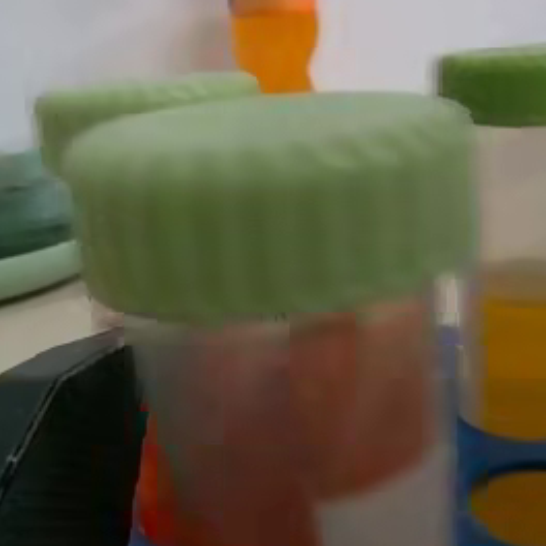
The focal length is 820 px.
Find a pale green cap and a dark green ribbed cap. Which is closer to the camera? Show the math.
Pale green cap: pixel (224, 211), depth ~ 6.3 cm
Dark green ribbed cap: pixel (532, 83), depth ~ 15.1 cm
Comparison: 6.3 < 15.1
Closer: pale green cap
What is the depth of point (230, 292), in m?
0.064
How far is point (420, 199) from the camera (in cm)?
6.7
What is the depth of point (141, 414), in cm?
9.1
